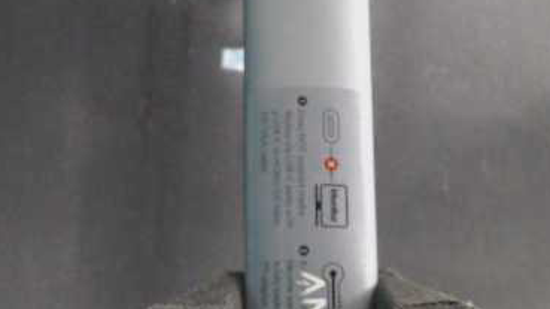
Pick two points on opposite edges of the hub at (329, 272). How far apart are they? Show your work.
Physical span ≈ 2.2 cm
Endpoints: (246, 272), (377, 272)
Span in pixels = 377 - 246 = 131 px
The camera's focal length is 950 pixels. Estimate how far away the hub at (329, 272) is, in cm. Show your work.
Distance = focal length × physical span / span in pixels = 950 × 2.2 / 131 = 16.0 cm
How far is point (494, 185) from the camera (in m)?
0.25
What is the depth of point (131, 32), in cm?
24.6
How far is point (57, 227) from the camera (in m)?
0.23
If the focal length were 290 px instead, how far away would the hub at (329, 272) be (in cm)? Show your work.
Distance = focal length × physical span / span in pixels = 290 × 2.2 / 131 = 4.9 cm
